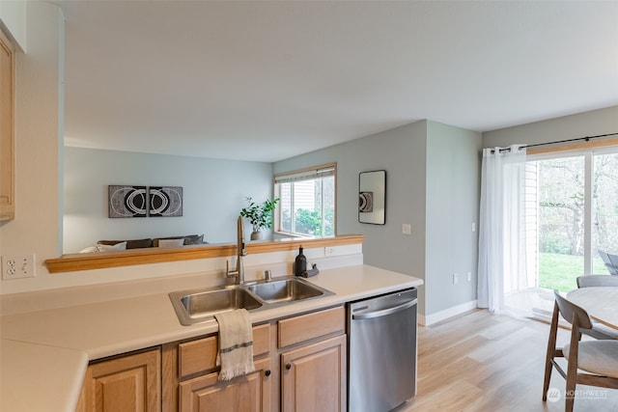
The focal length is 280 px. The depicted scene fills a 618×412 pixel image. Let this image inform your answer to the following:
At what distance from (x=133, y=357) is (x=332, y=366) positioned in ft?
3.33

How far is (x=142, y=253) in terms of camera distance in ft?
5.37

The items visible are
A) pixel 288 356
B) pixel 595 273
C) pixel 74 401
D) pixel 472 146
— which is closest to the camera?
pixel 74 401

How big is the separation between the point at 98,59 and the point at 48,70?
60 cm

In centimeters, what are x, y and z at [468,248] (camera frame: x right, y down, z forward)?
(209, 55, 372)

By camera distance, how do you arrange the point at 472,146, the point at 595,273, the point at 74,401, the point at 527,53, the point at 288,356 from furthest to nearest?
the point at 472,146
the point at 595,273
the point at 527,53
the point at 288,356
the point at 74,401

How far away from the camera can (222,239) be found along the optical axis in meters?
6.18

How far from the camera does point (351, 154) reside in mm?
4344

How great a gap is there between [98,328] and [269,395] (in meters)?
0.85

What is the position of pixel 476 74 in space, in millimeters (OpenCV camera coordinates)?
(1246, -977, 2119)

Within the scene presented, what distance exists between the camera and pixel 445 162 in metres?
3.42

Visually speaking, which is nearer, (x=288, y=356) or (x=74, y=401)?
(x=74, y=401)

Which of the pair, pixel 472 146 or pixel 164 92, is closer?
pixel 164 92

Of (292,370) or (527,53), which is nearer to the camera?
(292,370)

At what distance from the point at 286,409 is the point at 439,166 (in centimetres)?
294

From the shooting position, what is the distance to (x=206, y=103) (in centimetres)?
277

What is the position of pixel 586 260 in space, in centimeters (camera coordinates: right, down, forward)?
(295, 59, 303)

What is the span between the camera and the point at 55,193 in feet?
4.64

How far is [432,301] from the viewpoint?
3.32 meters

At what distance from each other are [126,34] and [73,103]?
163 cm

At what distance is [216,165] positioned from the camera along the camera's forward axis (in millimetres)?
6027

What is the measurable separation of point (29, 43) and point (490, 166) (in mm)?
4303

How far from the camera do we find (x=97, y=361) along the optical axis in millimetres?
1068
